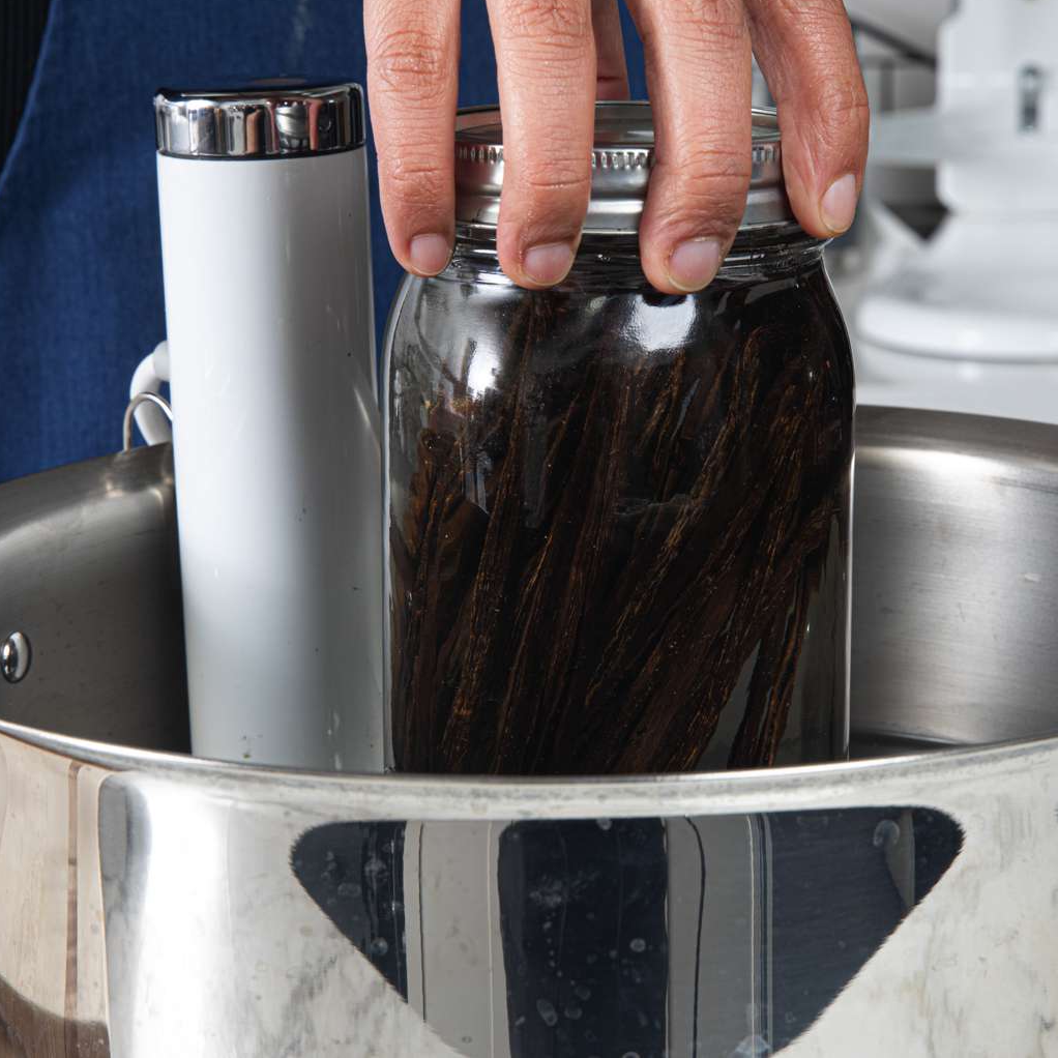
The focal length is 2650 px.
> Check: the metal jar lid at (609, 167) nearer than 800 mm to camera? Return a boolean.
true
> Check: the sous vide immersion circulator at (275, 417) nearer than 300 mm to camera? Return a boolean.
false
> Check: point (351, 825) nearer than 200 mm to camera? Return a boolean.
false
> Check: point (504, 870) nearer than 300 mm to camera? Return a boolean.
false
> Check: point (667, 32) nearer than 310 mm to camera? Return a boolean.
false
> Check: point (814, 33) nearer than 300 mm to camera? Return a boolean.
false
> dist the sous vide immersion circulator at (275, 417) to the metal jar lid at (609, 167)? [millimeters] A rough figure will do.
119
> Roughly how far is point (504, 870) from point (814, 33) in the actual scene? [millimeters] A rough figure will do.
193
